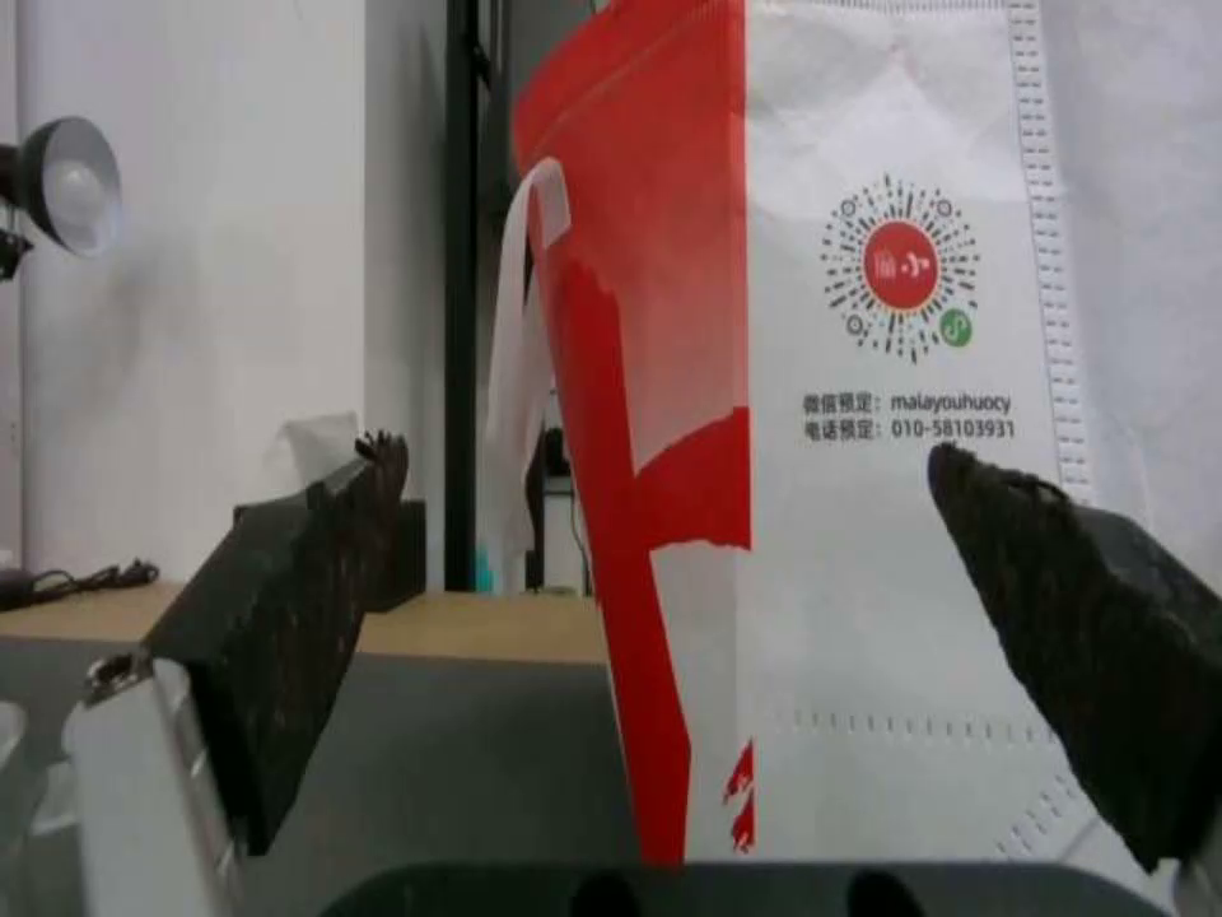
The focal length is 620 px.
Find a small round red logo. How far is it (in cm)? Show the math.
Pixel: (901, 256)
Endpoints: (863, 266), (938, 266)
Apparent span = 938 − 863 = 75 px
Real span ≈ 2.2 cm
Depth = focal length × real span ÷ apparent span = 620 × 2.2 ÷ 75 = 18.2 cm
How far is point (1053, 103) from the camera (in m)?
0.187
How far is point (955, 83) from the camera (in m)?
0.191
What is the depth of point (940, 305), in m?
0.180
